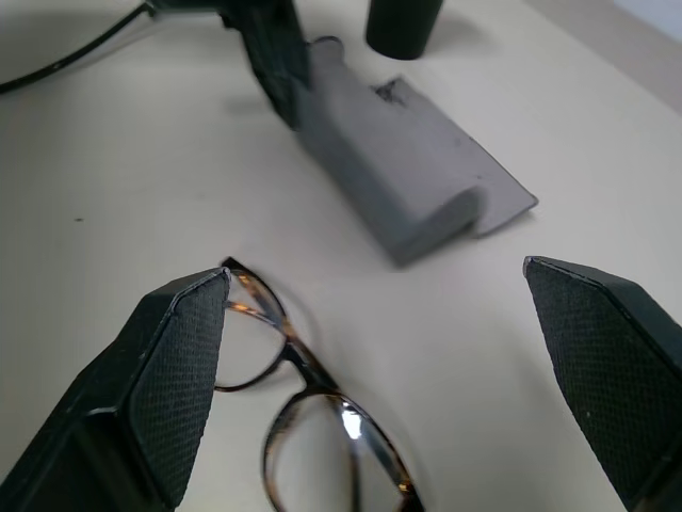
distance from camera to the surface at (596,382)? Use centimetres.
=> 7.5 cm
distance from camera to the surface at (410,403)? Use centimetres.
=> 17.6 cm
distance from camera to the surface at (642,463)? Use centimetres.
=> 6.4 cm
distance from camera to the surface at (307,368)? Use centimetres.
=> 17.8 cm
